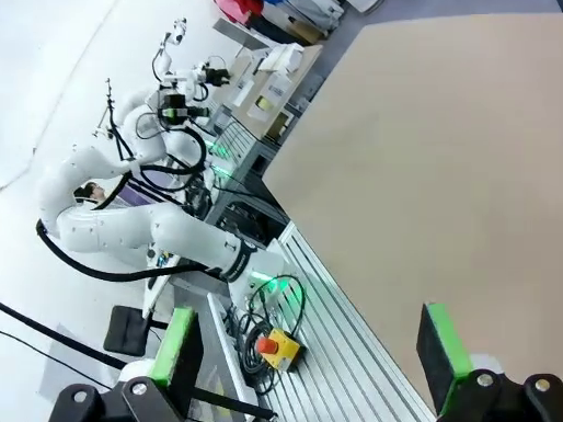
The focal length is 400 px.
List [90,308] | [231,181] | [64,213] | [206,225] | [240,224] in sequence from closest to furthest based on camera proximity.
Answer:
[64,213], [206,225], [231,181], [240,224], [90,308]

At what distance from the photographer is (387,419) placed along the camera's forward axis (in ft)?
1.954

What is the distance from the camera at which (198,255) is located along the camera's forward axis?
40.48 inches

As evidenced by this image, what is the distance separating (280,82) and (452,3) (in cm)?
157.7

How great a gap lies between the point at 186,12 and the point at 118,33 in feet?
3.043

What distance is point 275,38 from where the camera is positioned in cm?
509.3

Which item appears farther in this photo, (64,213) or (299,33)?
(299,33)

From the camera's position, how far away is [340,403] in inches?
27.77

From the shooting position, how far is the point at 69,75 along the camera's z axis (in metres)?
4.426

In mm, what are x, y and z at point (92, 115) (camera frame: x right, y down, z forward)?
(-2519, -1252, 4770)

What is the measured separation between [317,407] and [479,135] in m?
0.606

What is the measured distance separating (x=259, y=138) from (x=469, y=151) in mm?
1649

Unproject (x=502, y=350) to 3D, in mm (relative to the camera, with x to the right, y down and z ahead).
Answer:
(239, 153, 368)

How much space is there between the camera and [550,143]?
427 millimetres

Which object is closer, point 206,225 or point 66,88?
point 206,225

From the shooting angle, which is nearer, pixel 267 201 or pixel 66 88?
pixel 267 201

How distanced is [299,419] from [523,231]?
60.8 centimetres

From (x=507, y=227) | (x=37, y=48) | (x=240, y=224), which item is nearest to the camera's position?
(x=507, y=227)

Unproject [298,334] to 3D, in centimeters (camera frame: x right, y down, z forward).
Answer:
(4.0, 30.0, 92.9)

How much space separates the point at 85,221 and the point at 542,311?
893mm

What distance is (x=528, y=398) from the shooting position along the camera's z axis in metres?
0.079

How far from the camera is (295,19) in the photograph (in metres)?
4.896

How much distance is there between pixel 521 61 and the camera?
0.524 m
